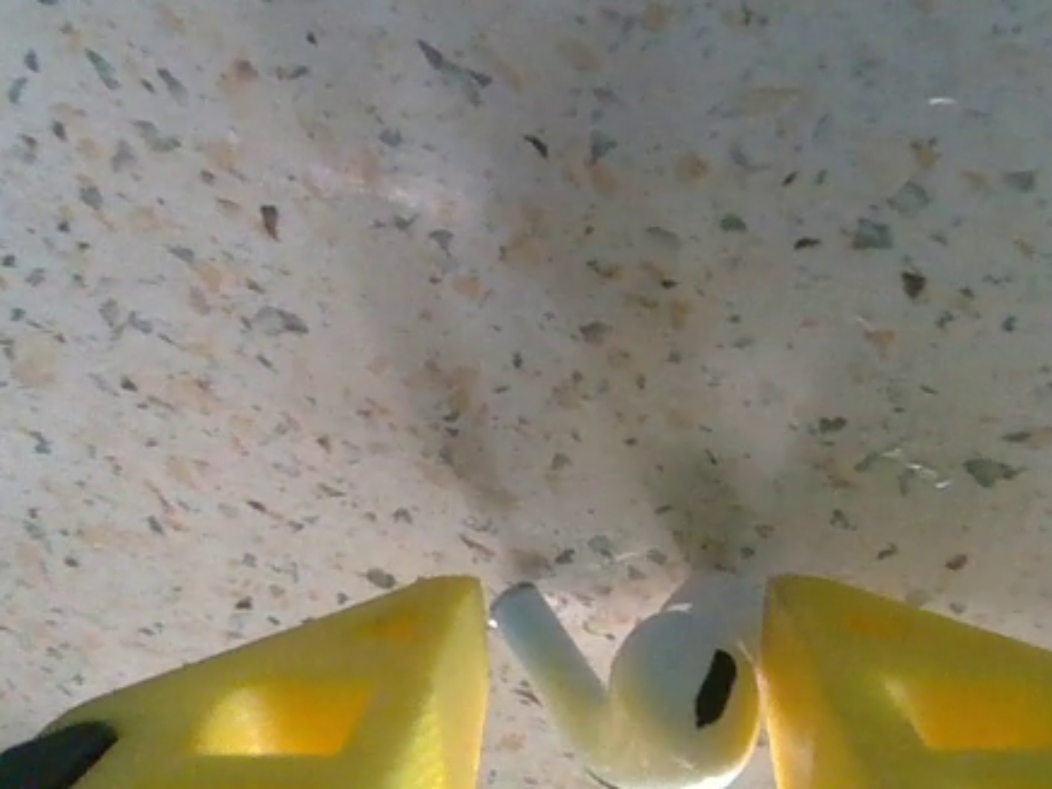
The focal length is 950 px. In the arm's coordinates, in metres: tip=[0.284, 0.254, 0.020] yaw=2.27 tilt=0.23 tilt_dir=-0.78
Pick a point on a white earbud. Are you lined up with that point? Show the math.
White earbud: pixel (667, 698)
Spot straight below the gripper: (623, 623)
Gap right in the picture ~ 0.006 m
Gap up in the picture ~ -0.002 m
Picture right, in the arm's axes = (cos(yaw), sin(yaw)) = (cos(2.27), sin(2.27)) = (-0.644, 0.765)
Picture up, in the arm's axes = (-sin(yaw), cos(yaw)) = (-0.765, -0.644)
Move = gap right * picture right + gap up * picture up = 0.006 * (-0.644, 0.765) + (-0.002) * (-0.765, -0.644) = (-0.002, 0.006) m
Target = tip + move = (0.284, 0.254) + (-0.002, 0.006) = (0.282, 0.260) m
Distance to move = sqrt((-0.002)**2 + 0.006**2) = 0.006 m
Lined up (within 0.02 m)? 0.006 < 0.02, so yes
